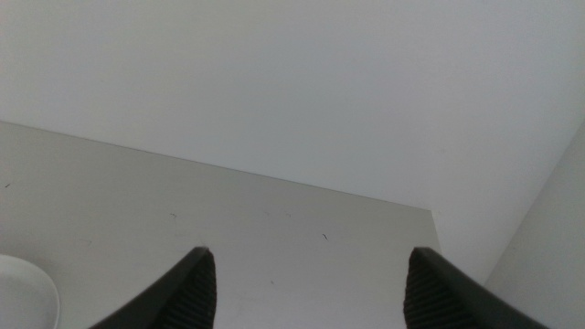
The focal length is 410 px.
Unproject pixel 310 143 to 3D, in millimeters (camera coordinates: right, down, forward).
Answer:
(36, -35, 627)

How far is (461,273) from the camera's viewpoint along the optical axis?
9.9 cm

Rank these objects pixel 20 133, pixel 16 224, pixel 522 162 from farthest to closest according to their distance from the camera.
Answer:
pixel 20 133, pixel 522 162, pixel 16 224

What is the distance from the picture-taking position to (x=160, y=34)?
572mm

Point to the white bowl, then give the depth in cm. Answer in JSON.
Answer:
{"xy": [22, 288], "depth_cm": 42.0}

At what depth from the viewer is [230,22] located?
54.9 centimetres

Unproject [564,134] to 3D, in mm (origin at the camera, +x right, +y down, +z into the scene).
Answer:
(379, -43, 565)

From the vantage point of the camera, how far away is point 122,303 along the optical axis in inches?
16.97

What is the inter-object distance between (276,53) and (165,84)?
17.5 cm

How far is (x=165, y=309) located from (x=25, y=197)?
56.3 cm

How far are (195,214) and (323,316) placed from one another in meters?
0.225

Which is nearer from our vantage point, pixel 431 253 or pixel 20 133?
pixel 431 253

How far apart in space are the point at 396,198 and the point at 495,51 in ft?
0.833

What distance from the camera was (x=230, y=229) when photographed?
21.80 inches

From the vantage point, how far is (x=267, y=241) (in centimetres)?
54.6

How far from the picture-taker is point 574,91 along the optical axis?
533mm

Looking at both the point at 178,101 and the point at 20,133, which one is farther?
the point at 20,133

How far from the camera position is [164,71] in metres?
0.600
